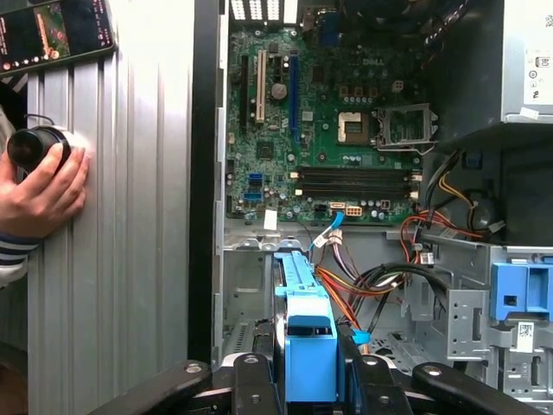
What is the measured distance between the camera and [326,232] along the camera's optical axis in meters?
0.383

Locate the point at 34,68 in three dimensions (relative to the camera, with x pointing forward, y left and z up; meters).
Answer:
(0.442, 0.316, 0.187)

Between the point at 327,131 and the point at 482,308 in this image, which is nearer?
the point at 482,308

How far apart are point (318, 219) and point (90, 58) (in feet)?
1.190

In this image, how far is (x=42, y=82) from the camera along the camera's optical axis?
45.1cm

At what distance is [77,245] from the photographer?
0.449m

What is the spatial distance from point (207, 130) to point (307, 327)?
0.186 metres

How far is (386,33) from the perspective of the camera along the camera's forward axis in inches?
16.73

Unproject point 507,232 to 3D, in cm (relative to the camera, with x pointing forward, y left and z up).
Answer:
(42.3, -28.9, -2.5)

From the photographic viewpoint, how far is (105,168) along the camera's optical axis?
1.470 feet

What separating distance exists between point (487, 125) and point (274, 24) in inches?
10.89

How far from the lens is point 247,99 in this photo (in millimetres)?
425

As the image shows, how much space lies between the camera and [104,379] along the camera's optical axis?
0.450 meters

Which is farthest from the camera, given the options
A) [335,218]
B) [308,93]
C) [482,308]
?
[308,93]

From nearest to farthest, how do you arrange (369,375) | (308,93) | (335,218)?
1. (369,375)
2. (335,218)
3. (308,93)

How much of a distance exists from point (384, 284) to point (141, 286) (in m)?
0.309

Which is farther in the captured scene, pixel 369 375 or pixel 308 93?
pixel 308 93

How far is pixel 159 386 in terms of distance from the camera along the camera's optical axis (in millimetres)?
94

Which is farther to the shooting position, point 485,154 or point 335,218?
point 485,154

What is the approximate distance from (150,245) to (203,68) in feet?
0.856

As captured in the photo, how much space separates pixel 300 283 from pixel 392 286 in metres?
0.243

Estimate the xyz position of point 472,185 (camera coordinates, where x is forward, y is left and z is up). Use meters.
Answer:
(0.439, -0.253, 0.034)

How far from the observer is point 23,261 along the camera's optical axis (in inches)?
17.49
